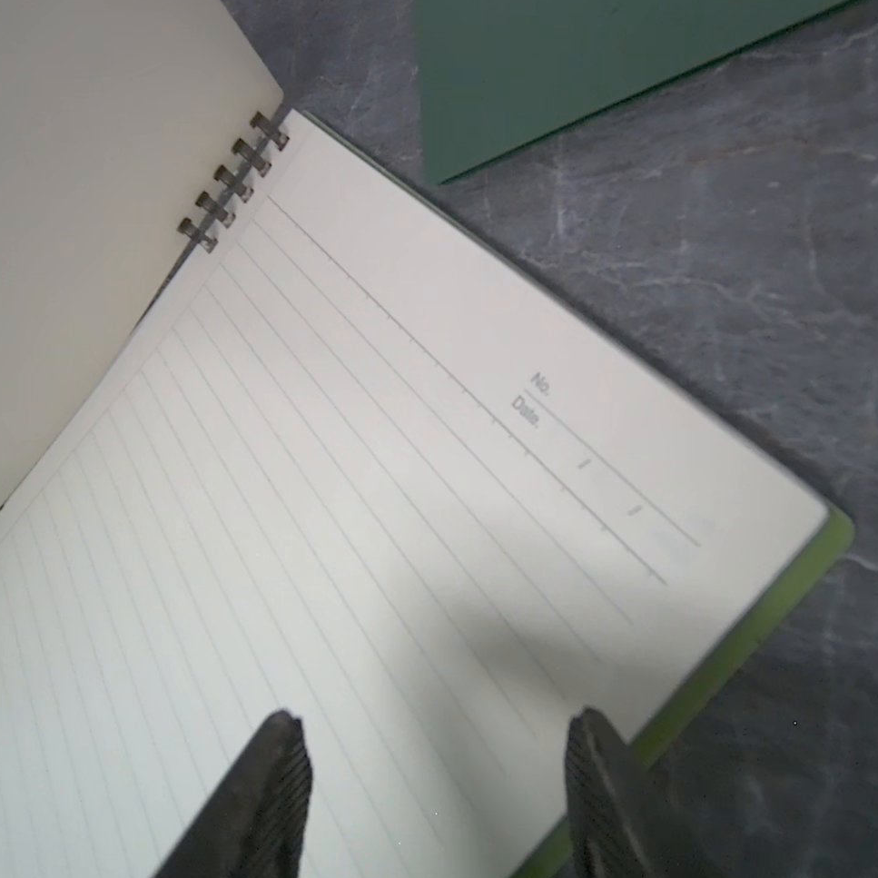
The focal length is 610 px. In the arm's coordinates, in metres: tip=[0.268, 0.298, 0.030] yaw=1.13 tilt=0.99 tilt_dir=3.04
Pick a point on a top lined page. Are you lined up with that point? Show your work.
Top lined page: at (376, 506)
Going straight down, the gripper lands at: (488, 736)
Error right in the picture ≈ -0.025 m
Error up in the picture ≈ 0.042 m
Picture right, in the arm's axes = (cos(yaw), sin(yaw)) = (cos(1.13), sin(1.13)) = (0.427, 0.904)
Picture up, in the arm's axes = (-sin(yaw), cos(yaw)) = (-0.904, 0.427)
Move = error right × picture right + error up × picture up = -0.025 × (0.427, 0.904) + 0.042 × (-0.904, 0.427) = (-0.049, -0.005) m
New position = tip + move = (0.268, 0.298) + (-0.049, -0.005) = (0.219, 0.293) m
Length of the move = √((-0.049)² + (-0.005)²) = 0.049 m
Lined up (within 0.02 m)? 0.049 ≥ 0.02, so no
